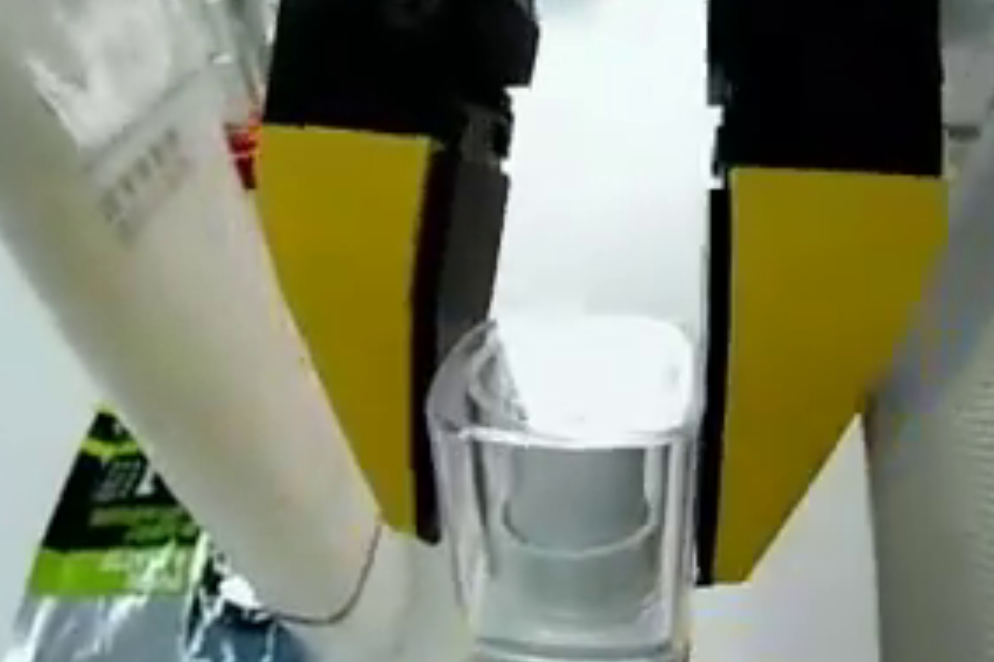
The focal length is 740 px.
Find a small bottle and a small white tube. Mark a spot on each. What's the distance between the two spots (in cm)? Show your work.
Small bottle: at (561, 418), depth ~ 7.7 cm
Small white tube: at (40, 33), depth ~ 7.3 cm
Difference across the image ~ 8.4 cm
Depth difference = 7.7 - 7.3 = 0.4 cm
Distance = sqrt(difference across the image**2 + depth difference**2) = sqrt(8.4**2 + 0.4**2) = 8.4 cm
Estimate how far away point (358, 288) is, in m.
0.07
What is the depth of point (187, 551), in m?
0.21
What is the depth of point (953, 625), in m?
0.18
